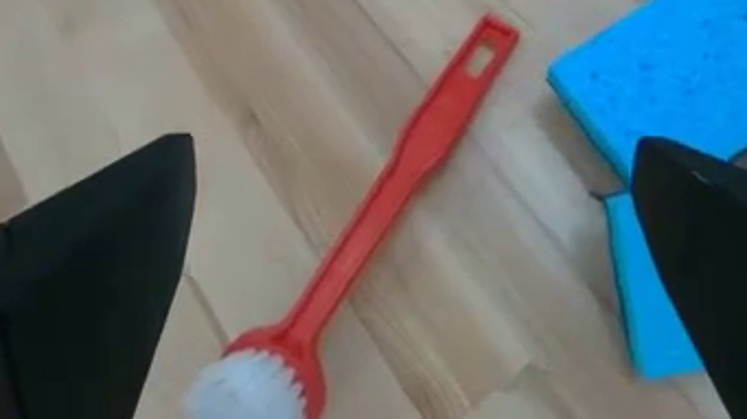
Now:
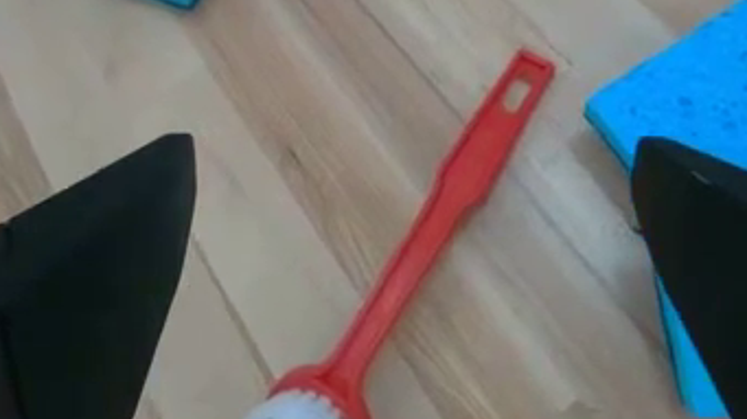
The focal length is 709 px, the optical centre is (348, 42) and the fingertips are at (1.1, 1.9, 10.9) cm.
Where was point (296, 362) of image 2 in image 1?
[251, 324]
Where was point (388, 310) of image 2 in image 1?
[345, 273]
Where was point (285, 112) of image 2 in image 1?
[246, 73]
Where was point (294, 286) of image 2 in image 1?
[250, 247]
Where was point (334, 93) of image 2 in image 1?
[295, 53]
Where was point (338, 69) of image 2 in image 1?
[300, 29]
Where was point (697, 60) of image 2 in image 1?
[659, 27]
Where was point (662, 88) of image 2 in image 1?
[624, 55]
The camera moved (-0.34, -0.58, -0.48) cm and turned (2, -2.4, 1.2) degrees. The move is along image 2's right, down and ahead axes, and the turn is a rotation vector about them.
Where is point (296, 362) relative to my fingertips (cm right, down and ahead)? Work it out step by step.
In image 1: (251, 324)
Lens distortion: small
With the camera's turn undone = (251, 324) rotated by (-2, 2.4, -1.2) degrees = (286, 353)
Parallax in x = 286 − 296 = -10 px
Pixels from centre = 286 − 348 = -62 px
Depth = (focal length × move right − pixels from centre × move ahead) ÷ parallax = (709 × (-0.34) − (-62) × (-0.48)) ÷ (-10) = (-241.06 − 29.76) ÷ (-10) = -270.82 ÷ (-10) = 27.1 cm
Right of the camera = (x − centre x) × depth ÷ focal length = (296 − 348) × 27.1 ÷ 709 = -2.0 cm
Down from the camera = (y − centre y) × depth ÷ focal length = (362 − 42) × 27.1 ÷ 709 = 12.2 cm
From the fingertips = (right, down, depth) − fingertips = (-2.0, 12.2, 27.1) − (1.1, 1.9, 10.9) = (-3.1, 10.3, 16.2) cm
Would the fingertips close on that exact spot? no
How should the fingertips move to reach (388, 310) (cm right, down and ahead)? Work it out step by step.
In image 1: (345, 273)
Lens distortion: small
With the camera's turn undone = (345, 273) rotated by (-2, 2.4, -1.2) degrees = (380, 301)
Parallax in y = 301 − 310 = -9 px, too small to triangulate
Depth ≈ 25.8 cm
Right of the camera = (x − centre x) × depth ÷ focal length = (388 − 348) × 25.8 ÷ 709 = 1.5 cm
Down from the camera = (y − centre y) × depth ÷ focal length = (310 − 42) × 25.8 ÷ 709 = 9.8 cm
From the fingertips = (right, down, depth) − fingertips = (1.5, 9.8, 25.8) − (1.1, 1.9, 10.9) = (0.4, 7.9, 14.9) cm
Would the fingertips close on that exact spot? no
